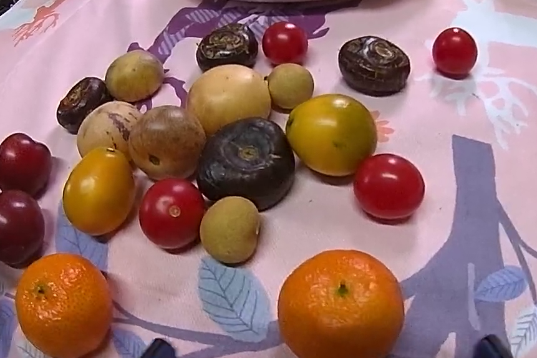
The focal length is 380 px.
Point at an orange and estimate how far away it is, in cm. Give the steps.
Location: (339, 301)
Endpoints: (277, 312), (404, 312)
Span in pixels = 404 - 277 = 127 px
Actual span ≈ 4.4 cm
Distance from the camera = focal length * actual span / span in pixels = 380 * 4.4 / 127 = 13.2 cm
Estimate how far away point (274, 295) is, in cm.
16.0
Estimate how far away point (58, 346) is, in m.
0.123
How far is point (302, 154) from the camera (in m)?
0.173
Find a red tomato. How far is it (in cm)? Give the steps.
Location: (388, 186)
Endpoints: (356, 171), (420, 203)
Span in pixels = sqrt((420 - 356)^2 + (203 - 171)^2) = 72 px
Actual span ≈ 3.1 cm
Distance from the camera = focal length * actual span / span in pixels = 380 * 3.1 / 72 = 16.4 cm
